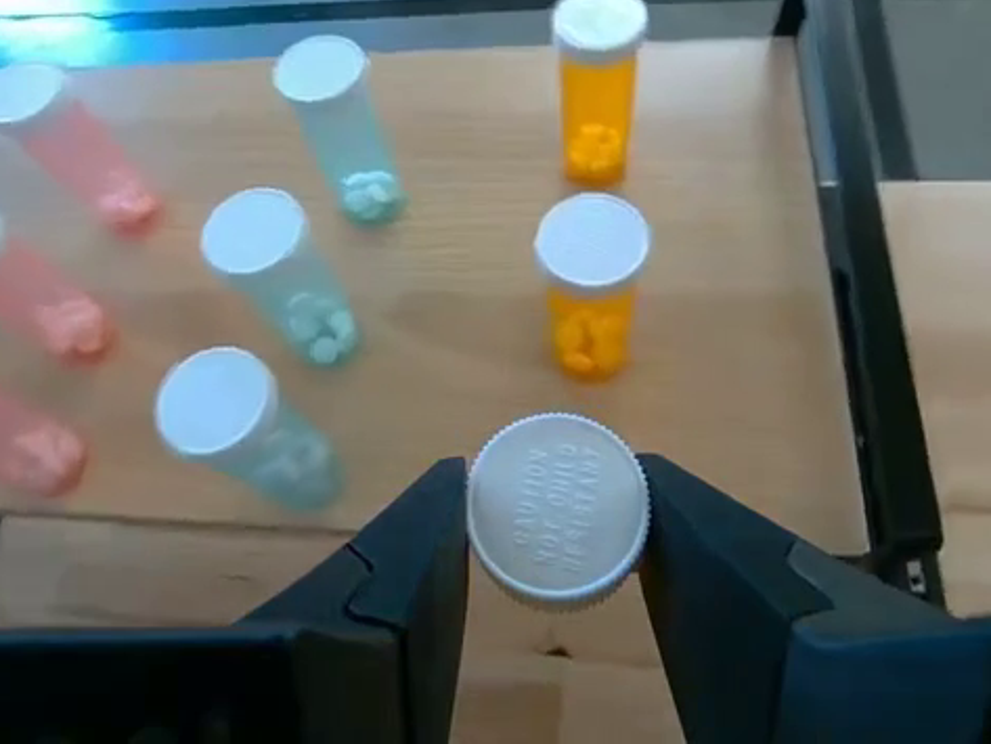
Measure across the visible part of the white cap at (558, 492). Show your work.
Actual span: about 2.8 cm
Edges: (558, 413), (558, 608)
Span in the image = 608 - 413 = 195 px
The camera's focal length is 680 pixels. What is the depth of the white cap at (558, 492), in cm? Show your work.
Distance = focal length * actual span / span in the image = 680 * 2.8 / 195 = 9.8 cm
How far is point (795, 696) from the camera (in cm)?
6.0
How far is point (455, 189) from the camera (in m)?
0.251
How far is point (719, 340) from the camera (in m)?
0.215
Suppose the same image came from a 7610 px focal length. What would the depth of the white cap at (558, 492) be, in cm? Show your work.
Distance = focal length * actual span / span in the image = 7610 * 2.8 / 195 = 109.3 cm
